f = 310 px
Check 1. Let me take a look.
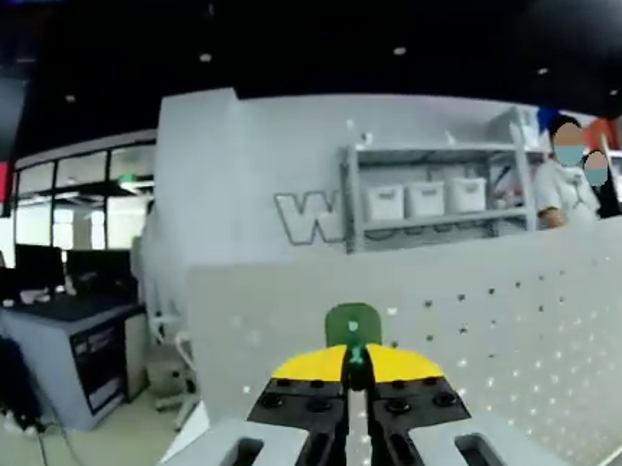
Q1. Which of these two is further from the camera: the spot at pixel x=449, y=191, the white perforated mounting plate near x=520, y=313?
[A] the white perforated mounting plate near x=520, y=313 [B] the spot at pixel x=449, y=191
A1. B

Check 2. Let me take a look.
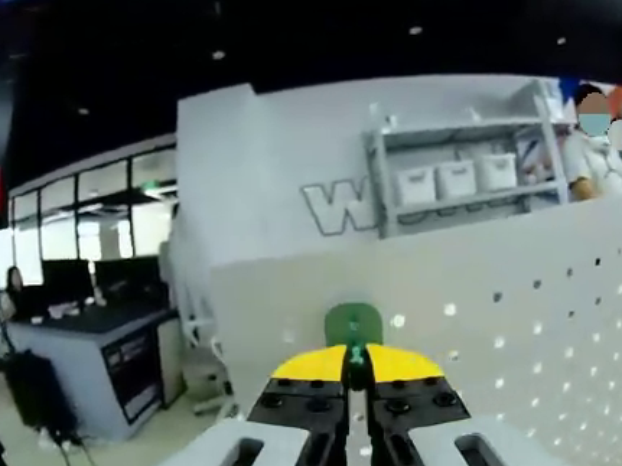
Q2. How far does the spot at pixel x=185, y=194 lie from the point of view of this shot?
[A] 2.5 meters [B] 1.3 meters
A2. A

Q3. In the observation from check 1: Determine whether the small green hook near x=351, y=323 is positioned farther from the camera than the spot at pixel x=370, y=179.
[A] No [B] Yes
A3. A

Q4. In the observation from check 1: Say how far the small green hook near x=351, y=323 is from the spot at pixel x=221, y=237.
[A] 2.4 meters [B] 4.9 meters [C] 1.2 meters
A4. A

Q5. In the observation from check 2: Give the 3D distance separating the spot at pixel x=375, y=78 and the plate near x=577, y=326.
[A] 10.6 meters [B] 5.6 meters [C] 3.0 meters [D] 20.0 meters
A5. C

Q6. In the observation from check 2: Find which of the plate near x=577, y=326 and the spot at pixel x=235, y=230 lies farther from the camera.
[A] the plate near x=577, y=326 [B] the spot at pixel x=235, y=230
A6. B

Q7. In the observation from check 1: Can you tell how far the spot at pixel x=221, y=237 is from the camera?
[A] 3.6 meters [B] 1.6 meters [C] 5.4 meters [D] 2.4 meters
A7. D

